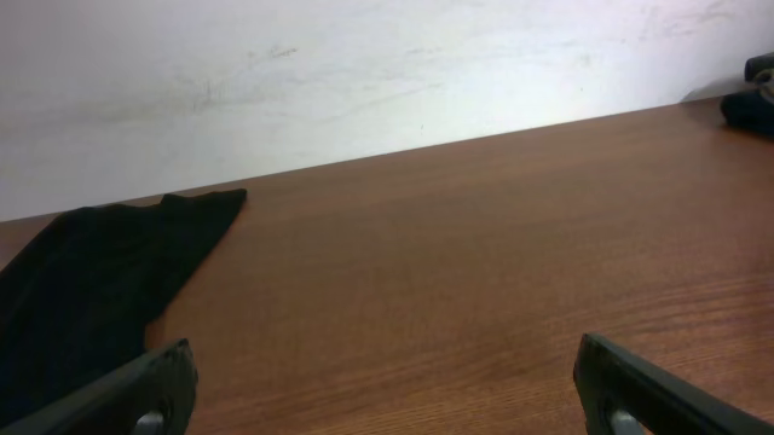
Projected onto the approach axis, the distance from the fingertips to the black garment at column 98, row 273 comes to 27.3 cm.
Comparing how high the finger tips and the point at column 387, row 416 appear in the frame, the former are higher.
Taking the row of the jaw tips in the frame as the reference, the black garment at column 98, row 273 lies above it.
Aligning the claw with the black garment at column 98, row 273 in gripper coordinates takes 30.7 cm to the left and 16.2 cm down.
